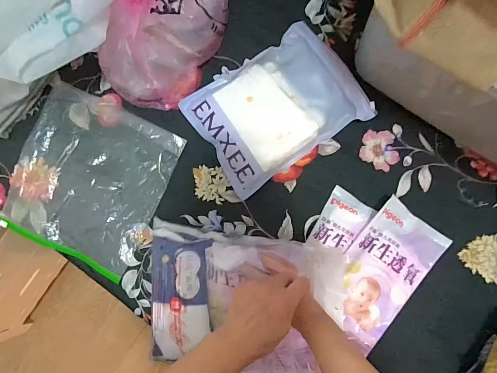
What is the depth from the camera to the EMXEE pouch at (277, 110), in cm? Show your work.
Opposite edges: (217, 159), (349, 70)
Actual span across the line of sight ≈ 27.5 cm
Span in pixels = sqrt((349 - 217)^2 + (159 - 70)^2) = 159 px
Focal length ≈ 330 px
Distance = focal length * actual span / span in pixels = 330 * 27.5 / 159 = 57.1 cm
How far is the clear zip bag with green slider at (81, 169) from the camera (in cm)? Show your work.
Opposite edges: (117, 104), (47, 247)
Actual span across the line of sight ≈ 28.3 cm
Span in pixels = sqrt((117 - 47)^2 + (247 - 104)^2) = 159 px
Distance = focal length * actual span / span in pixels = 330 * 28.3 / 159 = 58.7 cm
